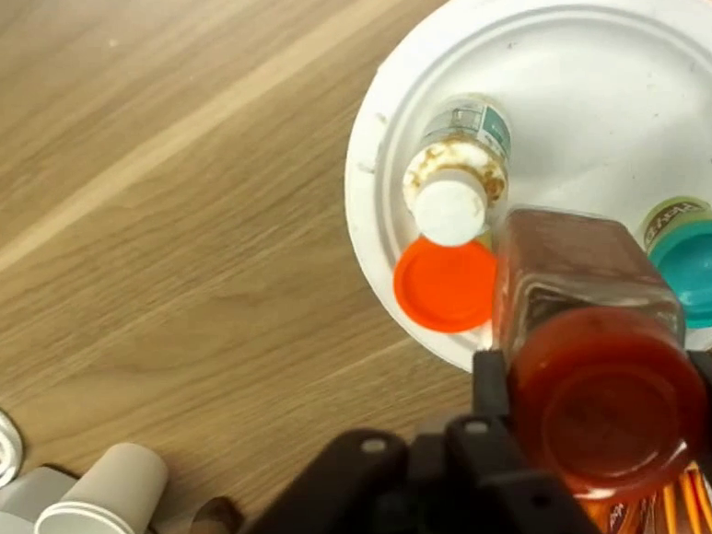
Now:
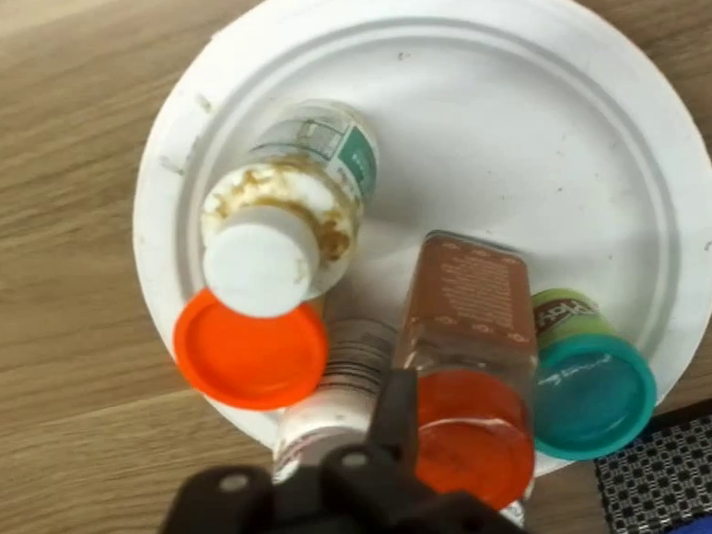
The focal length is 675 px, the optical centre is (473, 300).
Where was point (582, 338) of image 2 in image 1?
[689, 227]
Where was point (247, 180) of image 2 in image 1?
[428, 157]
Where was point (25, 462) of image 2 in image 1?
[296, 419]
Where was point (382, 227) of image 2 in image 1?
[521, 180]
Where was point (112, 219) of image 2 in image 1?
[329, 220]
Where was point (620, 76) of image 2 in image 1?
[682, 13]
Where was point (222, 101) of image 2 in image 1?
[392, 113]
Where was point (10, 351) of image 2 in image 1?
[275, 334]
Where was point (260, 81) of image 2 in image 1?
[415, 91]
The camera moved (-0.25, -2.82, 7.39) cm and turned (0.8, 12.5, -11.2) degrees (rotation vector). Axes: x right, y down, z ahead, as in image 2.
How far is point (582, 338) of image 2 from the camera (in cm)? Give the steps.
In image 1: (689, 227)
Lens distortion: small
Without the rotation = (689, 227) rotated by (-0.8, -12.5, 11.2) degrees = (544, 267)
Shift in y = 267 - 338 = -71 px
Pixels from centre = 267 - 300 = -33 px
Depth = (focal length * move down - pixels from centre * move ahead) / shift = (675 * (-2.82) - (-33) * 7.39) / (-71) = (-1903.5 - (-243.87)) / (-71) = -1659.63 / (-71) = 23.4 cm
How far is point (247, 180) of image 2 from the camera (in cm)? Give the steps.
In image 1: (428, 157)
Lens distortion: small
Without the rotation = (428, 157) rotated by (-0.8, -12.5, 11.2) degrees = (306, 141)
Shift in x = 306 - 247 = 59 px
Pixels from centre = 306 - 473 = -167 px
Depth = (focal length * move right - pixels from centre * move ahead) / shift = (675 * (-0.25) - (-167) * 7.39) / 59 = (-168.75 - (-1234.13)) / 59 = 1065.38 / 59 = 18.1 cm
